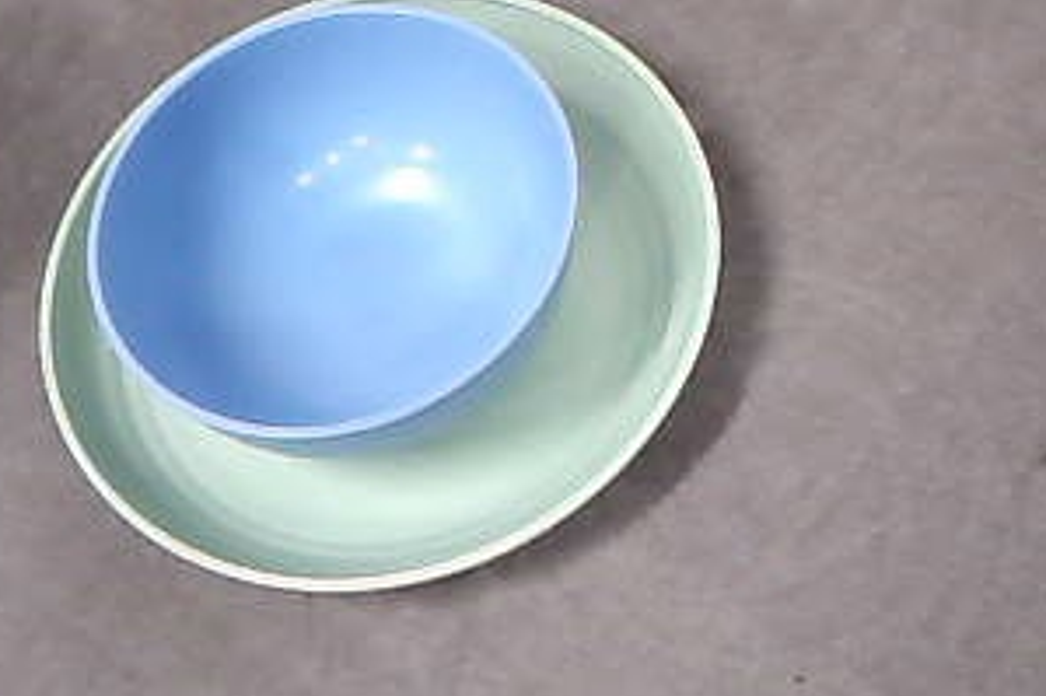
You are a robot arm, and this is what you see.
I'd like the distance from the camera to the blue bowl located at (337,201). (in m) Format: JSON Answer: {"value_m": 0.47}
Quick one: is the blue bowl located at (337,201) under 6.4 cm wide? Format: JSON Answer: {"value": false}
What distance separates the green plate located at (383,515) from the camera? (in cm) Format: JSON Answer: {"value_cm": 43}
